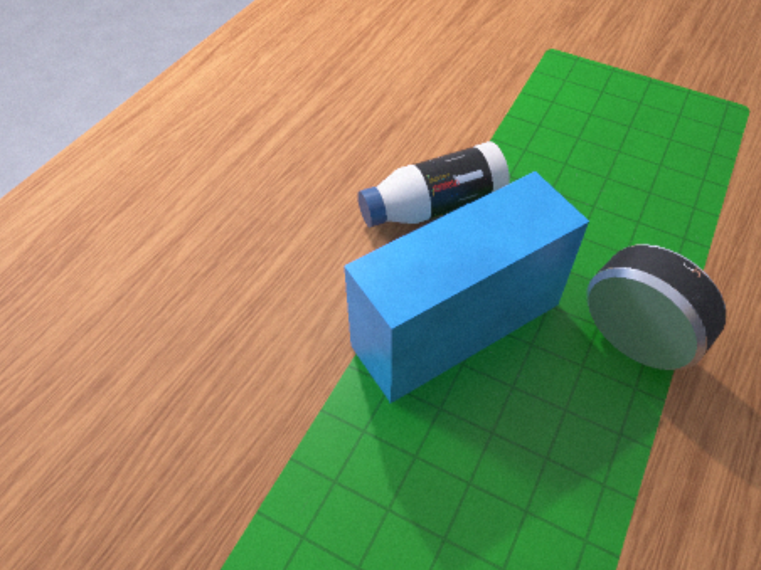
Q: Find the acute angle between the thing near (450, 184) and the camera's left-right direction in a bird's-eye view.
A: approximately 22°
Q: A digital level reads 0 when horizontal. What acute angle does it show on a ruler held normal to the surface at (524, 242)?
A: approximately 89°
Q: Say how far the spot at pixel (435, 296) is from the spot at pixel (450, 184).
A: approximately 15.6 cm
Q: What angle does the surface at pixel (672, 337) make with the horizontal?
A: approximately 90°
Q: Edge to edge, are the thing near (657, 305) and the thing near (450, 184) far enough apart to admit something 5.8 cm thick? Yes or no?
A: yes
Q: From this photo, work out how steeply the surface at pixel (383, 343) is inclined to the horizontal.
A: approximately 90°
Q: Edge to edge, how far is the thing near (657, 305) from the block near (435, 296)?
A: approximately 1.6 cm
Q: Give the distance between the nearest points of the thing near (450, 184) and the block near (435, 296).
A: approximately 5.0 cm
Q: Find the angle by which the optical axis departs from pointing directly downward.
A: approximately 36°
